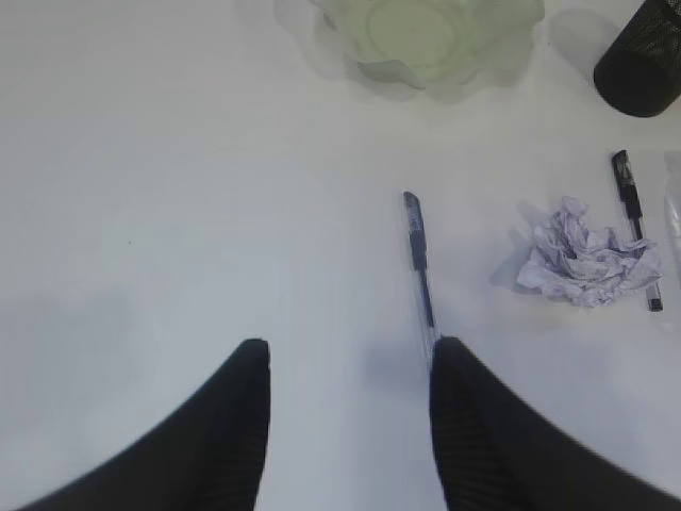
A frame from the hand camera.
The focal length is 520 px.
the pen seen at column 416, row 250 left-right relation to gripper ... Right
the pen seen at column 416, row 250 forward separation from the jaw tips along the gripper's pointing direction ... 28.3 cm
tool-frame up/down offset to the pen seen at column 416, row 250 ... Down: 8.6 cm
